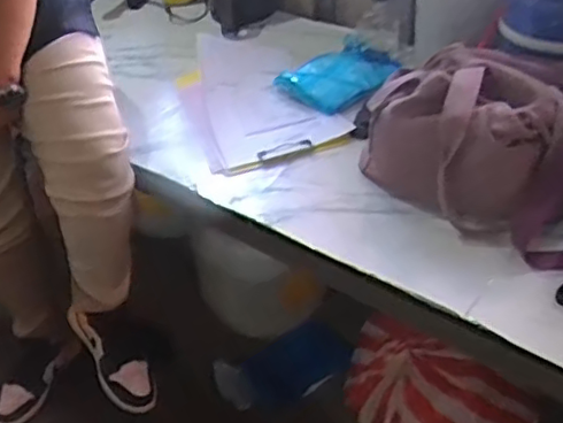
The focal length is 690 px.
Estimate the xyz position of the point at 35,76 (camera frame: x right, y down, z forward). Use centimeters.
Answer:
(-39.7, -21.8, 109.6)

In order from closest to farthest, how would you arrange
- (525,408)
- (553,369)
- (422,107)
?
(553,369), (422,107), (525,408)

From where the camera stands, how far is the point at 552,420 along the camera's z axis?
4.787 feet

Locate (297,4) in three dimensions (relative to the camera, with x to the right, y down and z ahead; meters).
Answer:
(0.036, -0.510, 1.740)

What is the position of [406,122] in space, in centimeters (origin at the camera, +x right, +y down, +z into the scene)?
(18.5, -13.3, 106.7)

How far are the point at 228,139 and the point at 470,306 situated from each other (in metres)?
0.47

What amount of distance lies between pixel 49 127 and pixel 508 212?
748mm

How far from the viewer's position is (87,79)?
44.02 inches

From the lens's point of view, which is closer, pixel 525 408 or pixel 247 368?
pixel 525 408

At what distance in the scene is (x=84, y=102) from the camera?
3.685 ft

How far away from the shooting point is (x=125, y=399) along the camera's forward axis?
1.35 metres

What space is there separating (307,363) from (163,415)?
0.38 metres

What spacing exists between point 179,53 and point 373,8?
1.462 feet

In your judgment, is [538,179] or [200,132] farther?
[200,132]

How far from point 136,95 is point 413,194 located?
2.405 feet

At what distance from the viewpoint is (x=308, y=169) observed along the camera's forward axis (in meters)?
1.19

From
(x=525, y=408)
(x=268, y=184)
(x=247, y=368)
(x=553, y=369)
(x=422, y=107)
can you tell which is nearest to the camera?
(x=553, y=369)

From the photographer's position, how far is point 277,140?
1.20 metres

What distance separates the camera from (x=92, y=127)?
3.713ft

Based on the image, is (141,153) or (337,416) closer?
(141,153)

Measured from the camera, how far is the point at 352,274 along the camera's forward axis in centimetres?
101.9

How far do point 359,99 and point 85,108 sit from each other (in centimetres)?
51.2

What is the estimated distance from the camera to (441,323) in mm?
961
